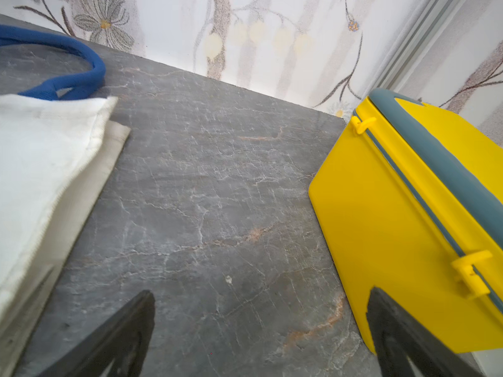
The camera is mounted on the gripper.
the canvas bag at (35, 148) distance along gripper axis - 13 centimeters
end effector centering move for the canvas bag - Left 21 centimeters, up 3 centimeters
